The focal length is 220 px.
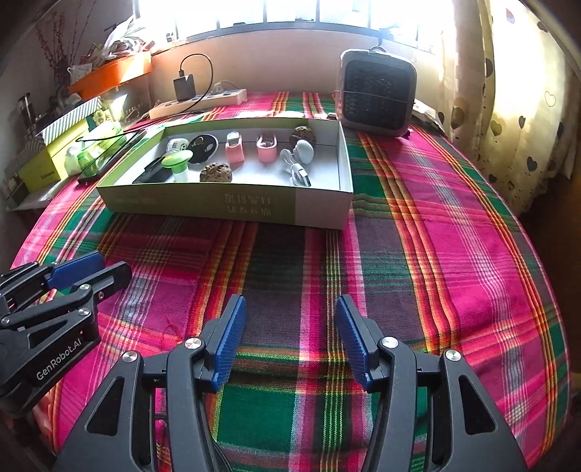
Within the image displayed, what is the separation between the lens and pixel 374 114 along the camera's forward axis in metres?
0.268

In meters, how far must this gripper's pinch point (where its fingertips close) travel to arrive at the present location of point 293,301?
0.003

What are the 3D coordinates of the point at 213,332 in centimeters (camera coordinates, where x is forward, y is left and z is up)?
(8.2, 3.1, -3.6)

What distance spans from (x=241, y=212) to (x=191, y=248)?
0.154 ft

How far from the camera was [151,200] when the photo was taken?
16.5 cm

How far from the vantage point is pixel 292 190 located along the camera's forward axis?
0.144 meters

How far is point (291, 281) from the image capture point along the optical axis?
0.140 meters

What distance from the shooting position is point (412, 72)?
0.675 feet

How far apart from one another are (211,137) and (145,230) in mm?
135

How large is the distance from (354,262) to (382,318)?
43 mm

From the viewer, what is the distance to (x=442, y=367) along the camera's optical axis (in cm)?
5.7

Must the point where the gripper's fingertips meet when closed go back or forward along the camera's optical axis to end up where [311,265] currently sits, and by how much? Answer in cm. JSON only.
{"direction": "forward", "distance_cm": 1.9}

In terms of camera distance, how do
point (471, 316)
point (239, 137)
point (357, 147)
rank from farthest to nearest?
point (357, 147) > point (239, 137) > point (471, 316)

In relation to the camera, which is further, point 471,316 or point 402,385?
point 471,316

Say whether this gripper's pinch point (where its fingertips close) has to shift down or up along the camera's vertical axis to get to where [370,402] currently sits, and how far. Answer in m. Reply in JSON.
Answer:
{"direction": "down", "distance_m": 0.046}

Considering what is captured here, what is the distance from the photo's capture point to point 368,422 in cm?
8.0

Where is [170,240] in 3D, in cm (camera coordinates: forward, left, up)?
(16.3, 9.6, 0.2)

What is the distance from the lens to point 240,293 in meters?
0.134

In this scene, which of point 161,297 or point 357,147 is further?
point 357,147

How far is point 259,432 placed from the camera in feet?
0.263

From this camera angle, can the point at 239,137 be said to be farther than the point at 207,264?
Yes

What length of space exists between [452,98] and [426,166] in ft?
0.900

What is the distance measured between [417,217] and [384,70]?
0.712 ft

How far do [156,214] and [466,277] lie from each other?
0.271 metres

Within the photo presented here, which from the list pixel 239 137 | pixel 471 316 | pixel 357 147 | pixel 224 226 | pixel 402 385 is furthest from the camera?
pixel 357 147

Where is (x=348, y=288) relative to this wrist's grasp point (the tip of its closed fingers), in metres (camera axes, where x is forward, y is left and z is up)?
(0.006, -0.036, 0.008)

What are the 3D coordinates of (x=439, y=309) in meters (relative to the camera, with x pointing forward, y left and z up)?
(0.120, -0.101, -0.044)
